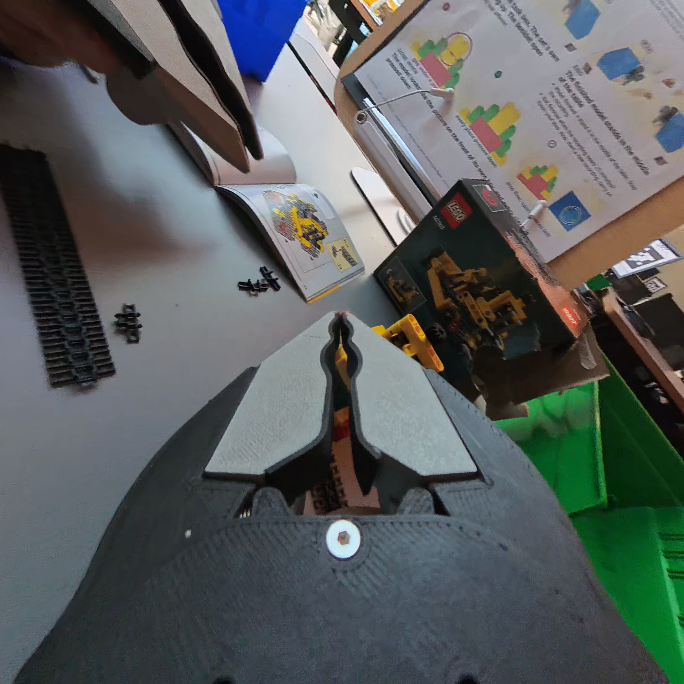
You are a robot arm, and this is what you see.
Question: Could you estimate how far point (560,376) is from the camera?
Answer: It's about 21.8 cm away.

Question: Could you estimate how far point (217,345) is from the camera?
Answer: It's about 16.8 cm away.

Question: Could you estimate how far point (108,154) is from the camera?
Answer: It's about 18.3 cm away.

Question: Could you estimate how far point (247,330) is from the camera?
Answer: It's about 18.4 cm away.

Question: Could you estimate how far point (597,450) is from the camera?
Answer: It's about 16.8 cm away.

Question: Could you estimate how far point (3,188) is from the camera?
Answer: It's about 13.9 cm away.

